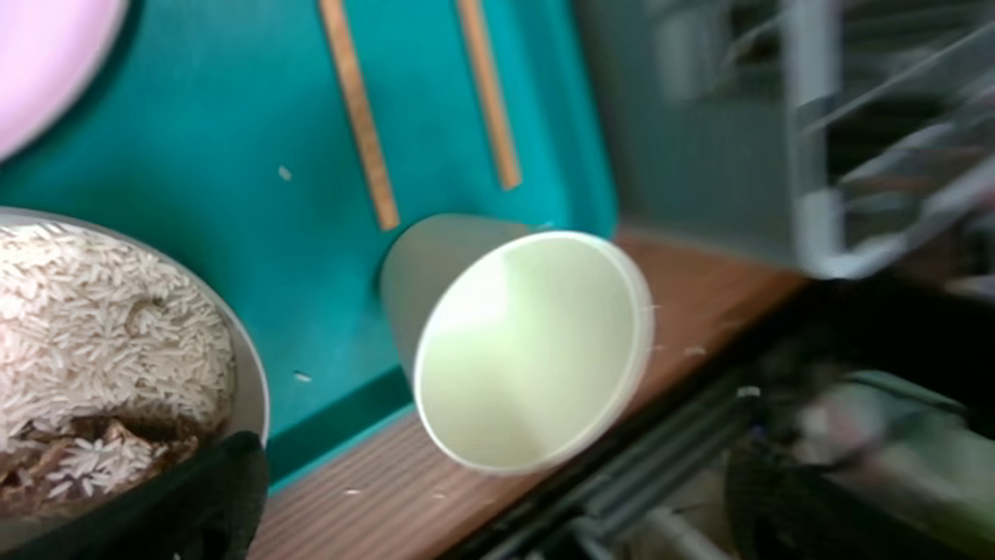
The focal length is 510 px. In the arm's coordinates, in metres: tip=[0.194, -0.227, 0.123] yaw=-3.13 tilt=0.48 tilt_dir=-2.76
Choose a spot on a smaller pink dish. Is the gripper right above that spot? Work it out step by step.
Smaller pink dish: at (56, 33)
Where the gripper would land: (387, 321)
Offset right in the picture ~ -0.078 m
Offset up in the picture ~ 0.084 m
Picture right, in the arm's axes = (cos(yaw), sin(yaw)) = (cos(-3.13), sin(-3.13)) = (-1.000, -0.012)
Picture up, in the arm's axes = (-sin(yaw), cos(yaw)) = (0.012, -1.000)
Move = offset right * picture right + offset up * picture up = -0.078 * (-1.000, -0.012) + 0.084 * (0.012, -1.000) = (0.079, -0.083) m
Target = tip + move = (0.194, -0.227) + (0.079, -0.083) = (0.273, -0.310) m
Distance to move = sqrt(0.079**2 + (-0.083)**2) = 0.115 m
Lined up (within 0.02 m)? 0.115 >= 0.02, so no
